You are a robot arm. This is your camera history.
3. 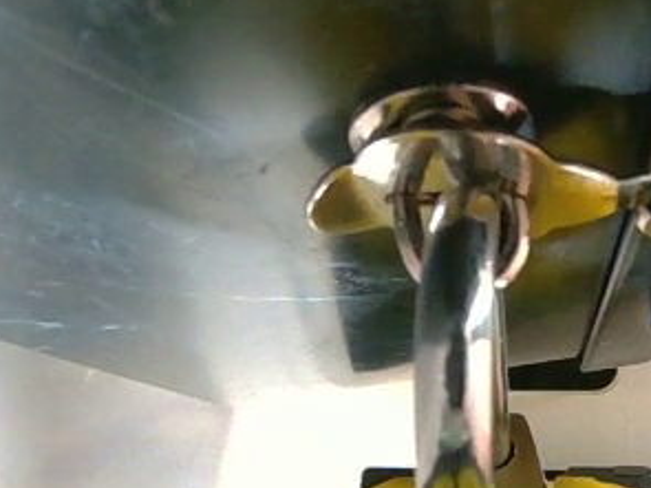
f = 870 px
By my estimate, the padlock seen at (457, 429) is 65 mm from the camera.
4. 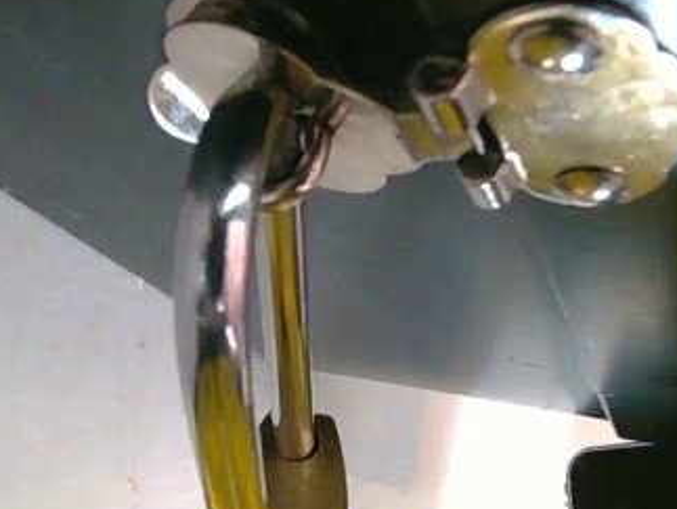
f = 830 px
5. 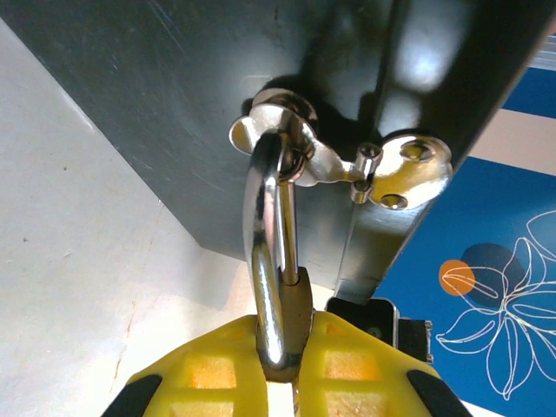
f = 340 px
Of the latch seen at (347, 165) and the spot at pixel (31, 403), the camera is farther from the spot at pixel (31, 403).
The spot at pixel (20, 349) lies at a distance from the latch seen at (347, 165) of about 94 mm.
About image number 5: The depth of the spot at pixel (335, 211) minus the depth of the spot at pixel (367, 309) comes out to -112 mm.
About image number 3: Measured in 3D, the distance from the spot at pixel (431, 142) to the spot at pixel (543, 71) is 11 mm.
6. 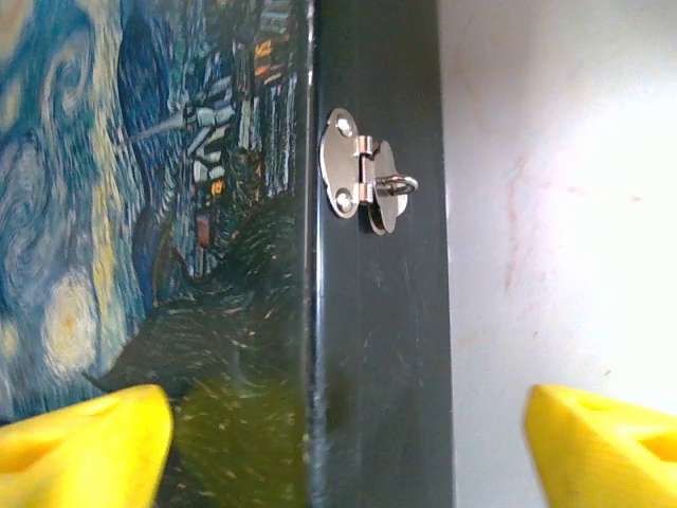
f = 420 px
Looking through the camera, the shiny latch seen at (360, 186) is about 92 mm away.
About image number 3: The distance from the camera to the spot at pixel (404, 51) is 71 mm.
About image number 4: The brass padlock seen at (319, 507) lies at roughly 81 mm from the camera.
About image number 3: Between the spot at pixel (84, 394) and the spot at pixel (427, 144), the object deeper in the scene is the spot at pixel (84, 394).
